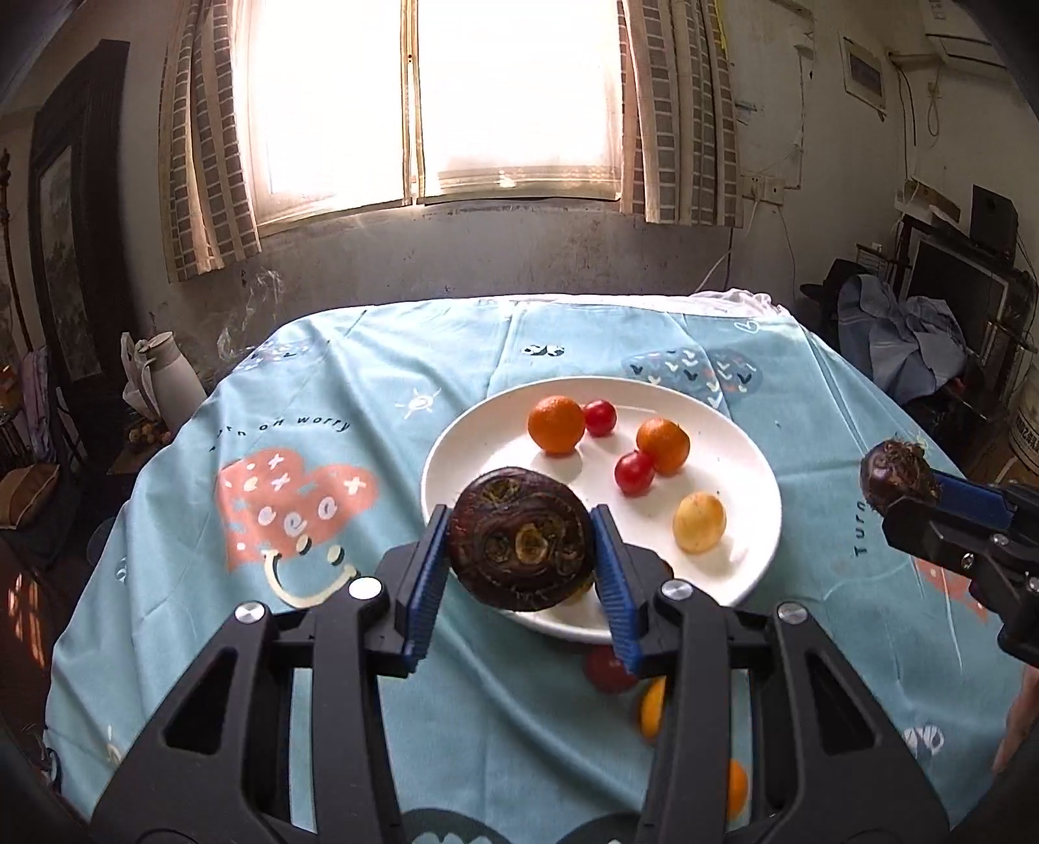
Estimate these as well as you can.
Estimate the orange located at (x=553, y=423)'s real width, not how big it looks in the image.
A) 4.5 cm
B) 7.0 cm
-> A) 4.5 cm
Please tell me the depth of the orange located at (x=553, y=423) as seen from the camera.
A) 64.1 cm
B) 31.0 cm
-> B) 31.0 cm
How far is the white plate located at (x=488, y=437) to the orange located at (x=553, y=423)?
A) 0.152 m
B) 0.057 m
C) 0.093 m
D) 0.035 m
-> B) 0.057 m
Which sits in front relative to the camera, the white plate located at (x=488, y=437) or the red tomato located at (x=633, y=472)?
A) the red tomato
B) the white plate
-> A) the red tomato
